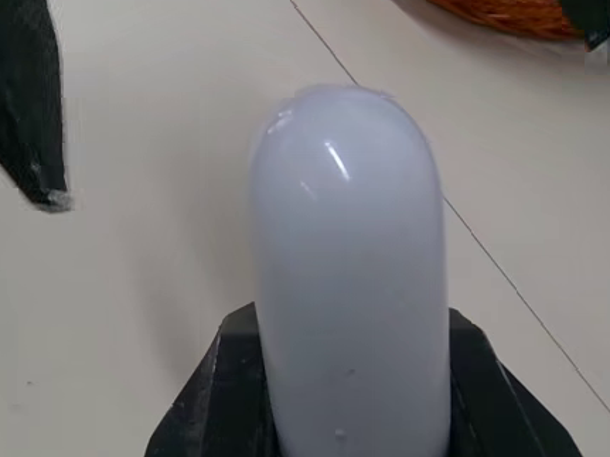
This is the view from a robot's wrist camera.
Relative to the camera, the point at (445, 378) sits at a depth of 6.6 centimeters.
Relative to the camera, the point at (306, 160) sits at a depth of 6.2 centimeters.
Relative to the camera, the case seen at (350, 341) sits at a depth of 6.0 centimeters.
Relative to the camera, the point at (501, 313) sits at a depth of 26.5 centimeters.
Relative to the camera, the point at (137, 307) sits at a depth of 23.3 centimeters.
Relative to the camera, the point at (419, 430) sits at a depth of 6.2 centimeters.
